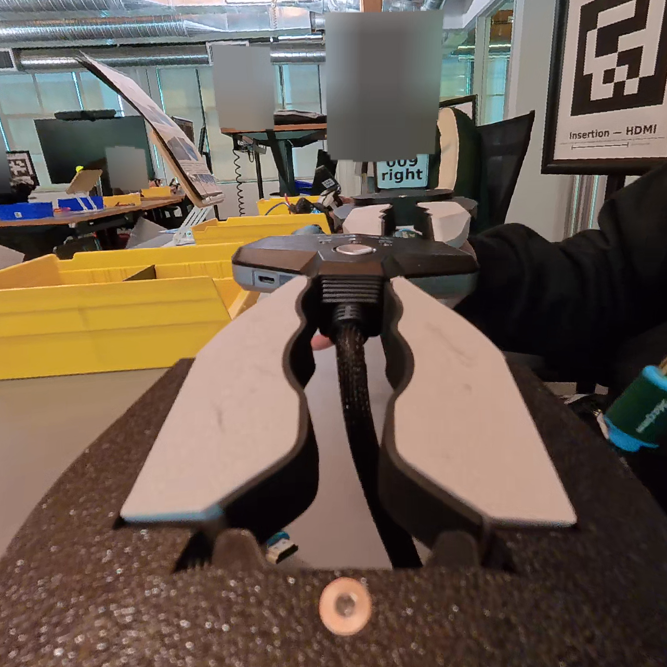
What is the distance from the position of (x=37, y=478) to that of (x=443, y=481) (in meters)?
0.35

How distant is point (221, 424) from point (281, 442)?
12 millimetres

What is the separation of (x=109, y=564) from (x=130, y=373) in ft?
1.48

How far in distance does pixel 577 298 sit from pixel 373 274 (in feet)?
1.04

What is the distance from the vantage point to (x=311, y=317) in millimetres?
123

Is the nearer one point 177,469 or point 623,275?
point 177,469

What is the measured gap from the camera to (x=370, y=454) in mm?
116

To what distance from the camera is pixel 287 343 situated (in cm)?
9.8

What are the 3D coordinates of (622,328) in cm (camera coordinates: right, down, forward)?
(27.5, -0.5, 38.8)

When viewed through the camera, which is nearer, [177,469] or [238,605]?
[238,605]

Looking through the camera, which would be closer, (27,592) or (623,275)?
(27,592)

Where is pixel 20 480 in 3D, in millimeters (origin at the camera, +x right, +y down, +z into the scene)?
(-224, 105, 314)

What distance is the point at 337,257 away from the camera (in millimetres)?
152

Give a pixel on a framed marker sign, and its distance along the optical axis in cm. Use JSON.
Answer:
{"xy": [627, 52], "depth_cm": 55.5}

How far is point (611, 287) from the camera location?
1.246 ft

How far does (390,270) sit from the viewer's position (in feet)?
0.50

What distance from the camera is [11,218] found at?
3.02 metres

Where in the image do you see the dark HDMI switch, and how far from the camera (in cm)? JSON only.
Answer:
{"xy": [354, 255], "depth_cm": 15.4}

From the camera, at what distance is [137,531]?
0.206 ft
